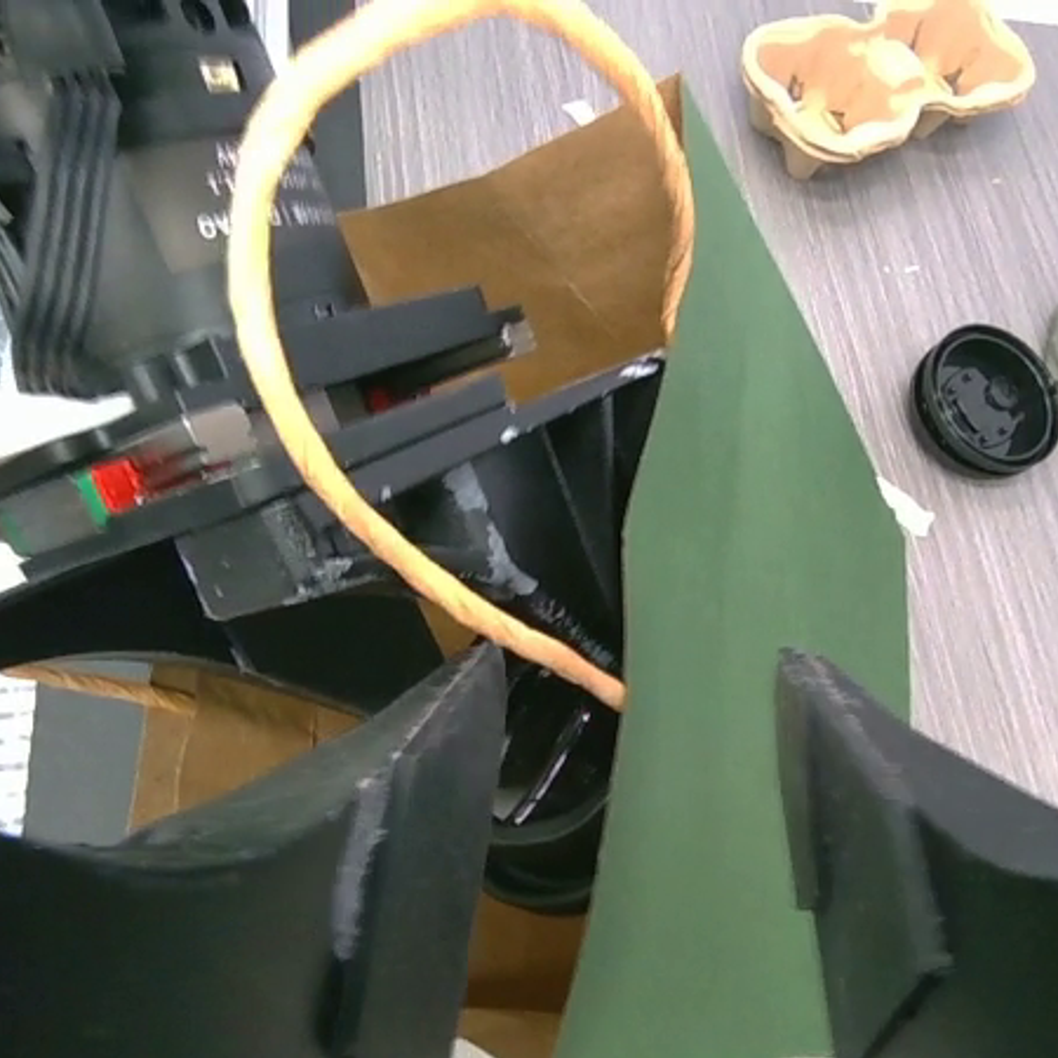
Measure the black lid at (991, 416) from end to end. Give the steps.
Real size ≈ 8.9 cm
Opposite edges: (950, 332), (1019, 471)
Apparent size = √((1019 − 950)² + (471 − 332)²) = 155 px
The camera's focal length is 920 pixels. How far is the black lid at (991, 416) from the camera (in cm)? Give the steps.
Distance from the camera = focal length × real size / apparent size = 920 × 8.9 / 155 = 52.8 cm
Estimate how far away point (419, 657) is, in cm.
24.5
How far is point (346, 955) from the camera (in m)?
0.077
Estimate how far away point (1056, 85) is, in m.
0.693
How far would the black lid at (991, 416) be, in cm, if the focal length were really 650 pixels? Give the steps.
Distance from the camera = focal length × real size / apparent size = 650 × 8.9 / 155 = 37.3 cm
